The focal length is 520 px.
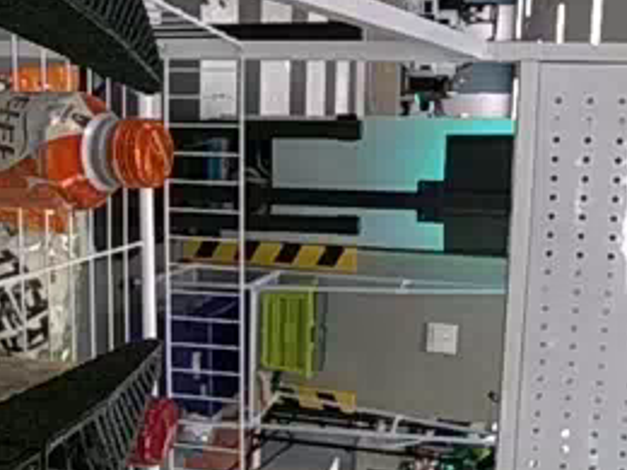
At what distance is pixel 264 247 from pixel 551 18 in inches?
208.53

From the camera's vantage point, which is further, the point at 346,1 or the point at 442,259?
the point at 442,259

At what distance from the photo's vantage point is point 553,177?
0.412 meters

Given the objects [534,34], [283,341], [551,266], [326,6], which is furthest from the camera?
[534,34]

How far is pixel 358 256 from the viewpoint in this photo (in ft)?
7.190

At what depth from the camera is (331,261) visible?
2170 millimetres

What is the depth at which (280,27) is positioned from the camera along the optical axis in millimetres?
1616

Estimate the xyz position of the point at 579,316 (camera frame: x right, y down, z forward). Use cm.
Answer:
(22.5, 6.9, 42.1)

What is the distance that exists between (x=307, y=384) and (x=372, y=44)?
201.1 centimetres

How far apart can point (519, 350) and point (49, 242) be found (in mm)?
446

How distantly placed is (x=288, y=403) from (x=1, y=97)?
2.033 metres

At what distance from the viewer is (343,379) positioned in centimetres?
225.9

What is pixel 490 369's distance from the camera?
205.5 centimetres

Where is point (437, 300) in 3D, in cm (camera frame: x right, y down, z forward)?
(50.7, 26.4, 209.5)

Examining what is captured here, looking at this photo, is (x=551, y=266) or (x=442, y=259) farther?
(x=442, y=259)

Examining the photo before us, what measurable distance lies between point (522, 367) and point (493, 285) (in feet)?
5.428

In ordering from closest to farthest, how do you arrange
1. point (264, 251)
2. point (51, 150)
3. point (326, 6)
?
point (51, 150) < point (326, 6) < point (264, 251)

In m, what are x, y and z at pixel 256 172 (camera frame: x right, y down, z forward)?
(-0.228, -0.261, 2.185)

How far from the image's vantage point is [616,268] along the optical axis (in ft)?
1.338

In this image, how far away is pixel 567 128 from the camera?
0.401 m

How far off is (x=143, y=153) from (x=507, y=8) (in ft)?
23.142

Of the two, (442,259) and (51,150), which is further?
(442,259)

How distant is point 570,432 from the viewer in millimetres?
440
